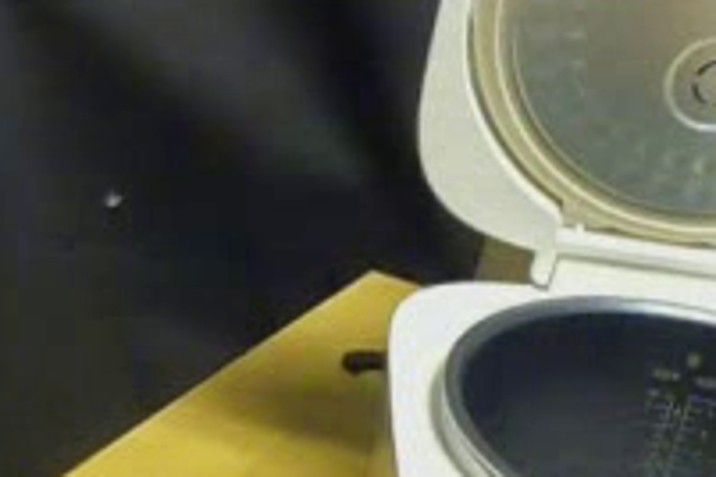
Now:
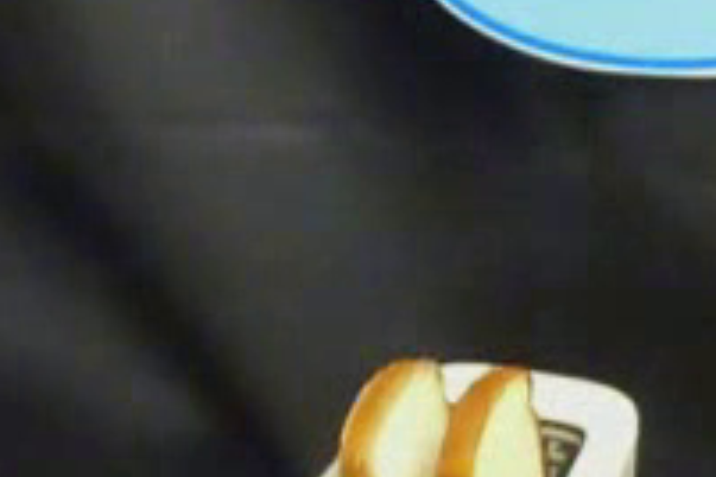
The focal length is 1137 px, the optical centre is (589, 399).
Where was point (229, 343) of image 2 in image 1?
[403, 106]
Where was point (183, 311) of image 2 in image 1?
[378, 68]
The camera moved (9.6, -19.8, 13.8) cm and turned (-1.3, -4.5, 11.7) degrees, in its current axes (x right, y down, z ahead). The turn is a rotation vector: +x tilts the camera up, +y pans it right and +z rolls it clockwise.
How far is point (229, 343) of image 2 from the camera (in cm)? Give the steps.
Match in image 1: (403, 106)
Lens distortion: too large to triangulate
Depth by eye ≈ 64.8 cm
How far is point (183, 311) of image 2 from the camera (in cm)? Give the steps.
Match in image 1: (378, 68)
Lens distortion: too large to triangulate
Depth by eye ≈ 64.3 cm
